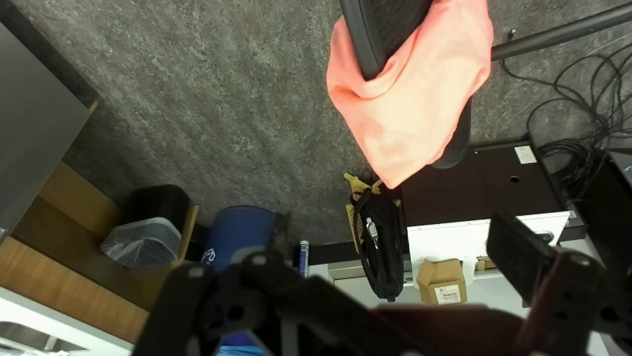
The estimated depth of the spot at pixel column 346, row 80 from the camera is 0.40m.
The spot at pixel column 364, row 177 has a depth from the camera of 2.07m.
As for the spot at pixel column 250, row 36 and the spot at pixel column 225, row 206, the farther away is the spot at pixel column 225, row 206.
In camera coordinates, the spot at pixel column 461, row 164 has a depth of 1.68m.
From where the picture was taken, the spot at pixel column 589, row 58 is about 1.43m away.
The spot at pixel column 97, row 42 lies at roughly 1.48m from the camera.
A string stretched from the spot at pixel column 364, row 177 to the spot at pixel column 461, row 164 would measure 0.56m.
